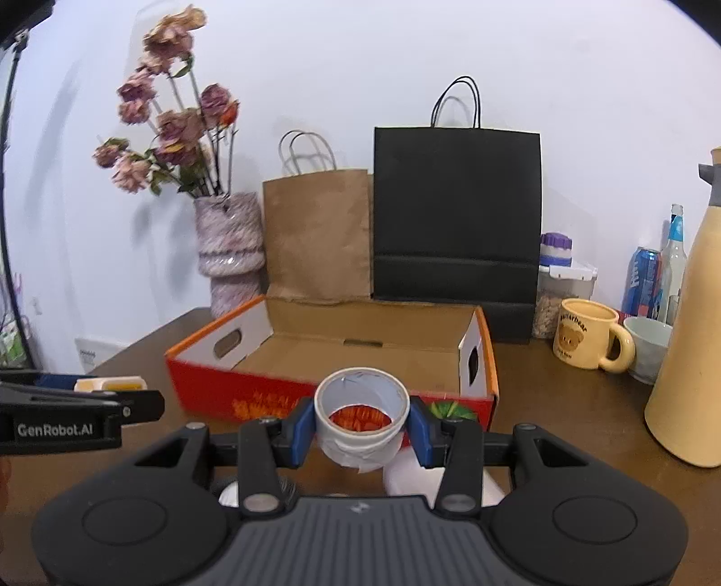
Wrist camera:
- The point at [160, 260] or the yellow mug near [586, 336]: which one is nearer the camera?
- The yellow mug near [586, 336] is closer.
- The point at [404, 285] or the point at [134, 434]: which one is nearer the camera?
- The point at [134, 434] is closer.
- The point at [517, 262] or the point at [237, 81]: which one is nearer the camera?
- The point at [517, 262] is closer.
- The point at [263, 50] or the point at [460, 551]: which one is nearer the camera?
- The point at [460, 551] is closer.
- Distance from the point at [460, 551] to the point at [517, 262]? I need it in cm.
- ~48.3 cm
